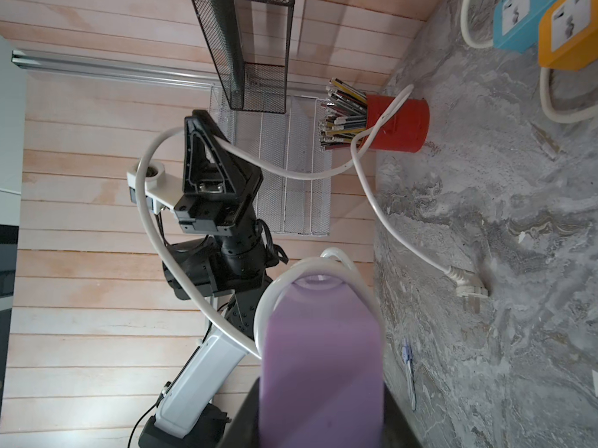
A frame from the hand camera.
Query: depth of the spot at column 48, row 358
Write numbers in words.
Result: seventy-nine centimetres
Query: I'd like the distance from the camera to the spot at column 238, row 179. Write numbers in words.
Result: thirty-two centimetres
Query: Estimate depth: the spot at column 125, row 261. Write numbers in words.
Result: eighty centimetres
Query: Does the spot at column 69, row 429 lie farther from the camera than the spot at column 538, row 196? True or false?
Result: true
Query: From this vantage point, how far off is the spot at column 561, row 183? Write numbers in words.
Result: twenty-five centimetres
Query: please estimate depth for the spot at column 451, row 164
Write numbers in words.
Result: forty-three centimetres
